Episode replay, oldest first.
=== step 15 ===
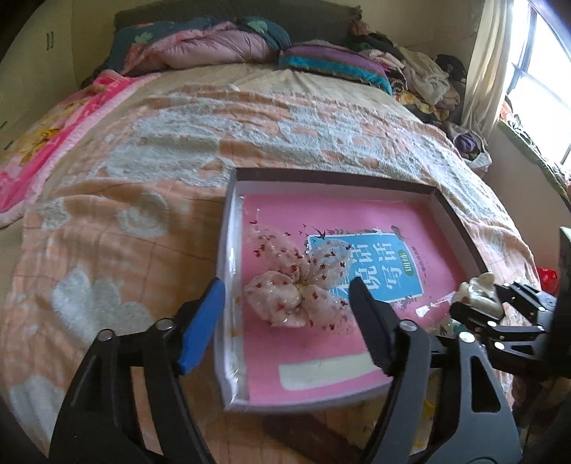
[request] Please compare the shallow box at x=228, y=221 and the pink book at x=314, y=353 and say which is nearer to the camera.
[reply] pink book
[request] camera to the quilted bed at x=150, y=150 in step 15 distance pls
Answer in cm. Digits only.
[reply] 29.4
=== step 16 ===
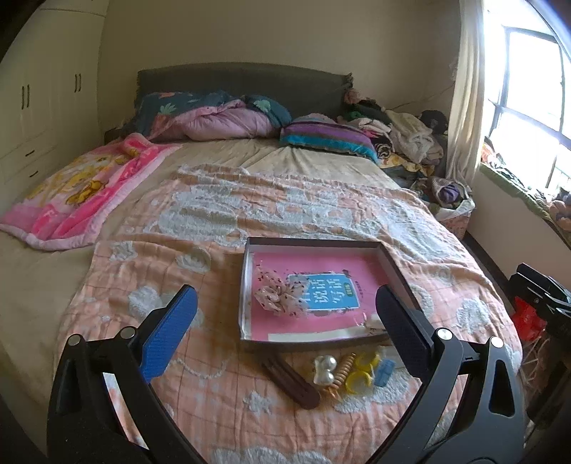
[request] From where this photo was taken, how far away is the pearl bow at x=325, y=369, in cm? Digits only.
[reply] 23.9
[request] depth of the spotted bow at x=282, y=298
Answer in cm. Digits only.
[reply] 32.3
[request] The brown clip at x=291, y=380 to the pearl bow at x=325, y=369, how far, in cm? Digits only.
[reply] 4.7
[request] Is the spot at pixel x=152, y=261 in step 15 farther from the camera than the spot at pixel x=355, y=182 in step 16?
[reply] No.
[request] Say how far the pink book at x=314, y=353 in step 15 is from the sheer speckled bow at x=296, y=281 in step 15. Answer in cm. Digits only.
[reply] 6.0
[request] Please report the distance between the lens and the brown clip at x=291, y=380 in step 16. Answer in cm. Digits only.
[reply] 23.8
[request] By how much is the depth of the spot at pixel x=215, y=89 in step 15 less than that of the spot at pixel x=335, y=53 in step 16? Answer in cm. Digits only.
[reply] 116.8
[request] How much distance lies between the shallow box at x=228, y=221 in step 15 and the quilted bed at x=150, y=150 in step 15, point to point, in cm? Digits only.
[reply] 23.6
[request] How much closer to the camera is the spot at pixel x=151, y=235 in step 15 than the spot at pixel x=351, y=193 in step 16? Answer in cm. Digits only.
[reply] 57.0
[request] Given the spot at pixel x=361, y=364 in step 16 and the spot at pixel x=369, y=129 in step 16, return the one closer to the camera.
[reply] spot at pixel x=361, y=364 in step 16
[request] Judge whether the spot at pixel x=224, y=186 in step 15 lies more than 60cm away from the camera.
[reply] No.
